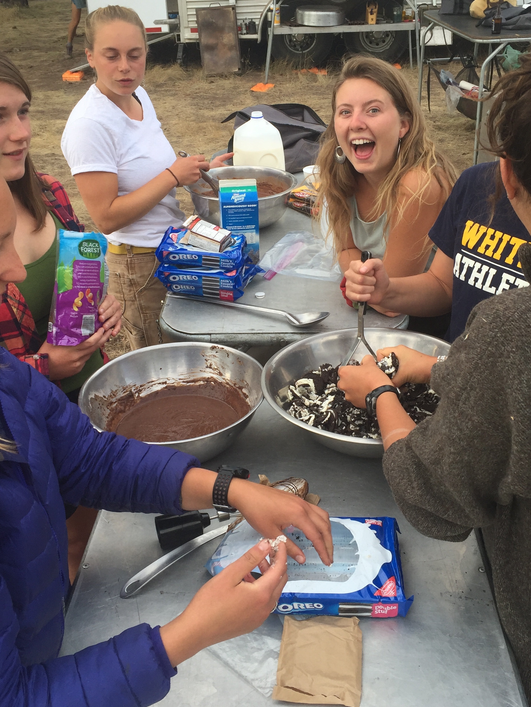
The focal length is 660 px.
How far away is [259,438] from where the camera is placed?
1.78 metres

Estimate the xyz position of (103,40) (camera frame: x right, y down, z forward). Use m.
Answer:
(-0.68, -1.31, 2.70)

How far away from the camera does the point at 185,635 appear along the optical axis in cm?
107

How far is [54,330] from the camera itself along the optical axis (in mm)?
1946

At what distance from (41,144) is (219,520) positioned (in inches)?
311

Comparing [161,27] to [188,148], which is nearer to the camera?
[188,148]

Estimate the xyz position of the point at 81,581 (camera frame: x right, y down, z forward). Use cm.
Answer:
(-38, 47, 140)

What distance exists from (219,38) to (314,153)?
7.44 m

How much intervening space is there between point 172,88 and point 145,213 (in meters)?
8.21

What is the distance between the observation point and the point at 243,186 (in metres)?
2.55

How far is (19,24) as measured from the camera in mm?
17849

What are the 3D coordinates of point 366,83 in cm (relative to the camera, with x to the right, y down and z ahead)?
(38, -102, 242)

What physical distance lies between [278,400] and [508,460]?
32.5 inches

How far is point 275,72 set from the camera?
10.5 metres

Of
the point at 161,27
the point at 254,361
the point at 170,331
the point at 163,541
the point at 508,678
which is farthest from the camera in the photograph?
the point at 161,27

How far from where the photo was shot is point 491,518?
3.66 ft

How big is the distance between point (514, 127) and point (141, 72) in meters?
2.22

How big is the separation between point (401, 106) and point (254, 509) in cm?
179

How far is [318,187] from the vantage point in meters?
2.75

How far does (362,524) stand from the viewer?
140 cm

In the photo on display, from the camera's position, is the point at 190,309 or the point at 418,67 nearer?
the point at 190,309

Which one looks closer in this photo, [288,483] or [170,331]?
[288,483]

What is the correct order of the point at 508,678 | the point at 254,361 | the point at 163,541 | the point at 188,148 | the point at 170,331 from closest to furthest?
the point at 508,678 → the point at 163,541 → the point at 254,361 → the point at 170,331 → the point at 188,148
